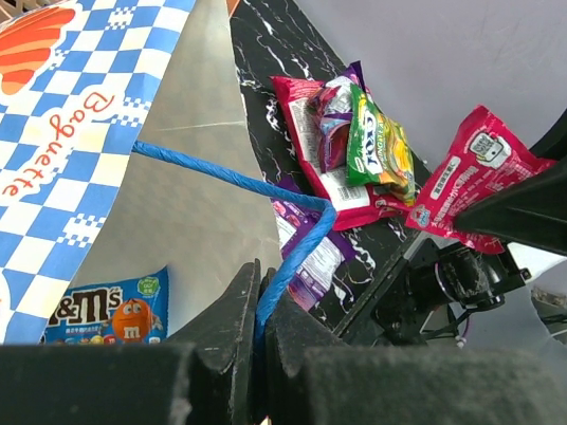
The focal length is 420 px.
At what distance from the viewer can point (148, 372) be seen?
0.102ft

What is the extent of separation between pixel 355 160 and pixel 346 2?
37.5 centimetres

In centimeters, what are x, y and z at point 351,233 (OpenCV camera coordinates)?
(9.5, 2.9, 58.7)

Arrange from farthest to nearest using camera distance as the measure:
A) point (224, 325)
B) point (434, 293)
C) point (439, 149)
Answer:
point (439, 149)
point (434, 293)
point (224, 325)

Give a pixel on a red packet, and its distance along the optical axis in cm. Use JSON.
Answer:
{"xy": [305, 115], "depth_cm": 57.8}

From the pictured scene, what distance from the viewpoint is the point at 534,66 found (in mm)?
634

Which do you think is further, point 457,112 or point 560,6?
point 457,112

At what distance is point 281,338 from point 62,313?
0.29 m

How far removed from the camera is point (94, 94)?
0.15 meters

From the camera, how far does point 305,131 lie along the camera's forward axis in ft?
1.88

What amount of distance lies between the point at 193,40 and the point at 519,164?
8.78 inches

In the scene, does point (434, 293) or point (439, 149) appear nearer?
point (434, 293)

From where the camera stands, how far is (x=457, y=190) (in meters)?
0.29

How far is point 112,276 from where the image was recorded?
12.24 inches

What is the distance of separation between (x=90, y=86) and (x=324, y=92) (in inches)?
17.03

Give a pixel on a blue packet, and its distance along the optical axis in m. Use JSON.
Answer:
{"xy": [109, 310], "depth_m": 0.307}

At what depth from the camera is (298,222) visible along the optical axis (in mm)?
506

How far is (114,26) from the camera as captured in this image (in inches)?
6.28

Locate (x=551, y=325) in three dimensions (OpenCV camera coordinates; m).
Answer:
(0.488, 0.206, 0.763)

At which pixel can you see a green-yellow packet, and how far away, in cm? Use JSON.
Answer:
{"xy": [372, 141], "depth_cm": 57.5}
